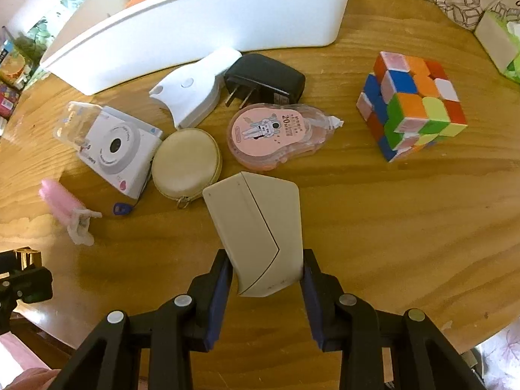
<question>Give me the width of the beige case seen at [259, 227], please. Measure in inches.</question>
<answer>1.5 in</answer>
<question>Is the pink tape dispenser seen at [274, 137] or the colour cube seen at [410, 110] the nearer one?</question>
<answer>the colour cube</answer>
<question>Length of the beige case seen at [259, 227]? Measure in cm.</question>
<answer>5.8 cm</answer>
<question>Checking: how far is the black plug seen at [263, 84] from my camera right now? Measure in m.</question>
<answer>0.153 m</answer>
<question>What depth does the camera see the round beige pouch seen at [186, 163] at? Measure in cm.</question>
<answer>15.3 cm</answer>
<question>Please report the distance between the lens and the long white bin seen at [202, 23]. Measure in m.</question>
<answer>0.145 m</answer>
